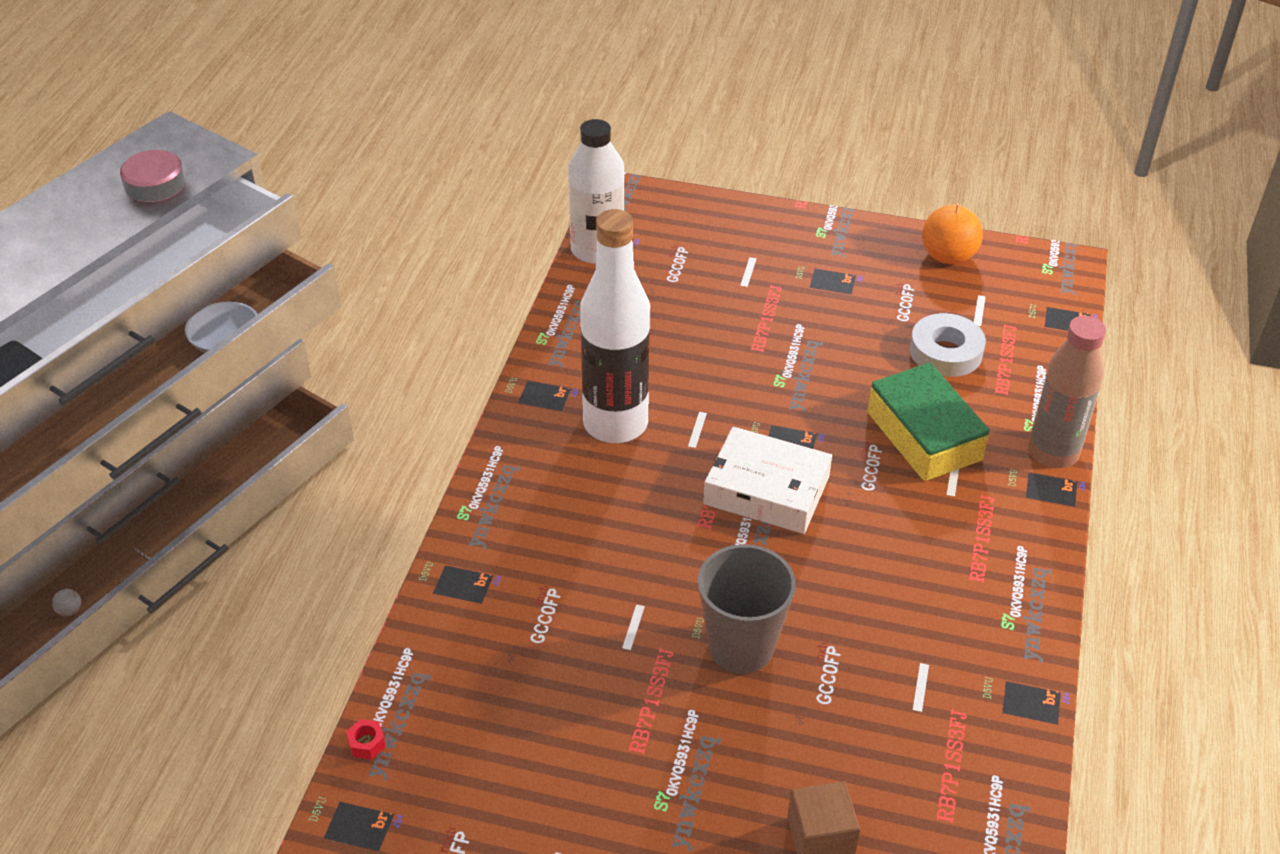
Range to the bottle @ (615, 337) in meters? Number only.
1.33
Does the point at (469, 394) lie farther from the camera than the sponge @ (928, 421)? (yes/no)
yes
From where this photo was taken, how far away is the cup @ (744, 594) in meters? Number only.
1.26
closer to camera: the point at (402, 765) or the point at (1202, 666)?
point at (402, 765)
